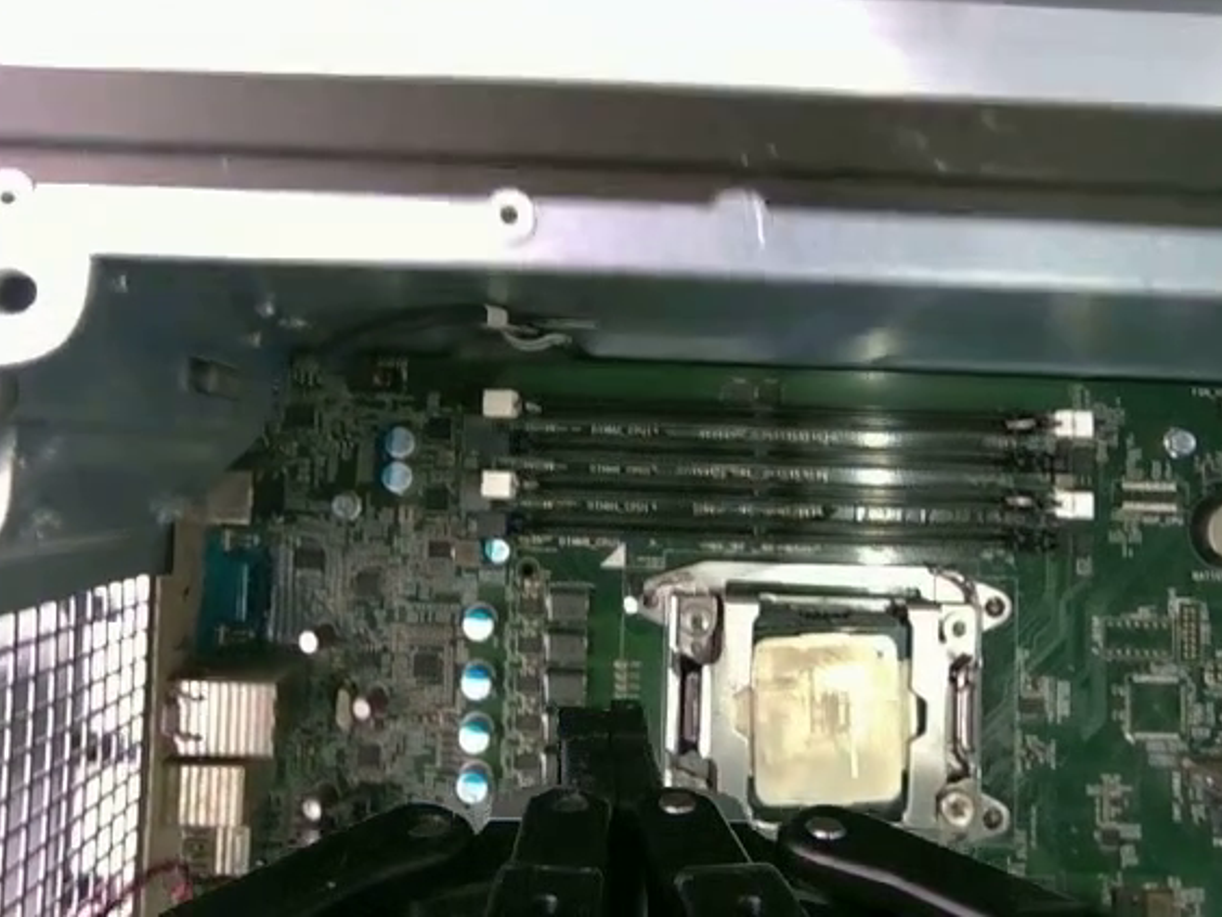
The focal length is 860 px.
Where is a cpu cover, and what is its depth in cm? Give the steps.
Position in the image: (813, 590)
Endpoints: (659, 697), (979, 706)
Size in pixels = sqrt((979 - 659)^2 + (706 - 697)^2) = 320 px
Actual size ≈ 8.4 cm
Depth = focal length * actual size / size in pixels = 860 * 8.4 / 320 = 22.6 cm
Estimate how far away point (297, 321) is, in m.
0.176
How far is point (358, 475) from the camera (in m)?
0.231
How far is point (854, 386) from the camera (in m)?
0.233
